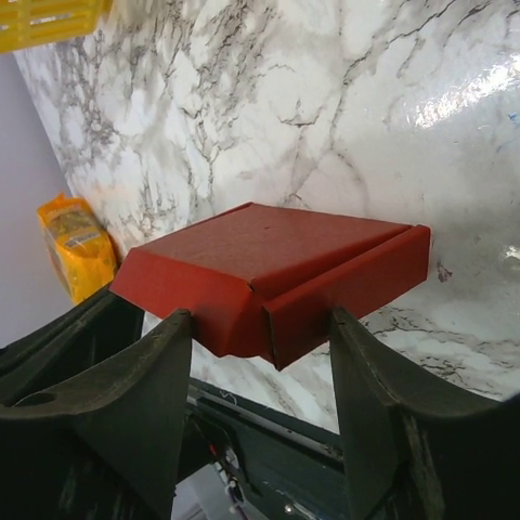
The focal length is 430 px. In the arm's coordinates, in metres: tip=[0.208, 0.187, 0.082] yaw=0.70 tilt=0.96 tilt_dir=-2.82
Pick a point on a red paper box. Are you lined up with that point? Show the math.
Red paper box: pixel (261, 273)
Where the gripper would land if it went straight down: (398, 252)
Gap right in the picture ≈ 0.002 m
Gap up in the picture ≈ 0.021 m, after correcting for the viewing angle (in raw pixels, the point is below the landing spot)
Picture right, in the arm's axes = (cos(yaw), sin(yaw)) = (cos(0.70), sin(0.70)) = (0.765, 0.644)
Picture up, in the arm's axes = (-sin(yaw), cos(yaw)) = (-0.644, 0.765)
Move = gap right * picture right + gap up * picture up = 0.002 * (0.765, 0.644) + 0.021 * (-0.644, 0.765) = (-0.012, 0.017) m
Target = tip + move = (0.208, 0.187) + (-0.012, 0.017) = (0.196, 0.204) m
Distance to move = sqrt((-0.012)^2 + 0.017^2) = 0.021 m
Lined up (within 0.02 m)? 0.021 >= 0.02, so no
